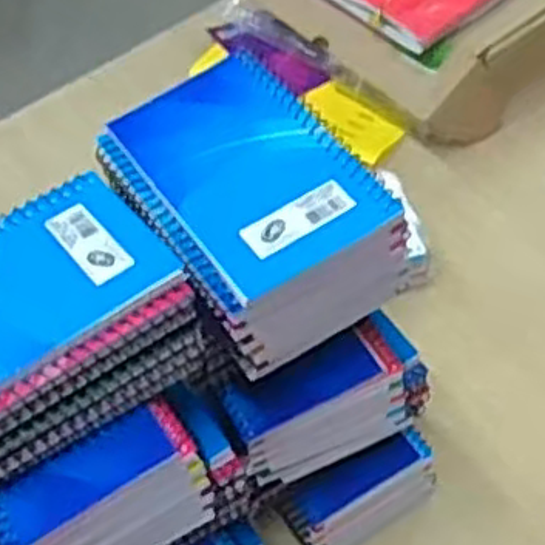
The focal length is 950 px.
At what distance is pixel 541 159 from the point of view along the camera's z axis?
826 mm

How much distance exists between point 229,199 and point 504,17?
48.5 centimetres

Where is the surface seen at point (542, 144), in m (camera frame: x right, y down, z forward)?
(0.240, -0.114, 0.836)

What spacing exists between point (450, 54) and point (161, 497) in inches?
20.41

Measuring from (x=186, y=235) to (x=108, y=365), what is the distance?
68 millimetres

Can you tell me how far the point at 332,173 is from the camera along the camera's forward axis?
0.425 m

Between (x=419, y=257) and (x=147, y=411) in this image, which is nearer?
(x=147, y=411)

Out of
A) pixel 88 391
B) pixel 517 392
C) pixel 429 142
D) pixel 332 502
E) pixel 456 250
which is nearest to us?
pixel 88 391

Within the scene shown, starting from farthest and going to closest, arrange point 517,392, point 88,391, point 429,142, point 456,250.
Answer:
point 429,142 > point 456,250 > point 517,392 > point 88,391

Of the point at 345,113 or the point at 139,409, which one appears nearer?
the point at 139,409

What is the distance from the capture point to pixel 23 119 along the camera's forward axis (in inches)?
37.06

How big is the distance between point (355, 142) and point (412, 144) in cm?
5.1

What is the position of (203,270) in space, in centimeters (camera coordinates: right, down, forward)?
(-2.9, -0.1, 40.1)

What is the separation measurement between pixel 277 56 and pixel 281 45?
0.038ft

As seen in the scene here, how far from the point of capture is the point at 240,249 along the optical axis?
404 millimetres

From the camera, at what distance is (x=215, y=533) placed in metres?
0.508

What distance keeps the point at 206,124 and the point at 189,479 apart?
165 millimetres

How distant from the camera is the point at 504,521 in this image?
61.3 centimetres

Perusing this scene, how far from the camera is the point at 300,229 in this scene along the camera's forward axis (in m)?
0.409

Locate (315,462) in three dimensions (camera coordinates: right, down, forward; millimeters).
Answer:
(24, 105, 524)

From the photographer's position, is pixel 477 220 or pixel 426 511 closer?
pixel 426 511

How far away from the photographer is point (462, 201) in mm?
791

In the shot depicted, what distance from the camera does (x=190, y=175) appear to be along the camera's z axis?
0.435m
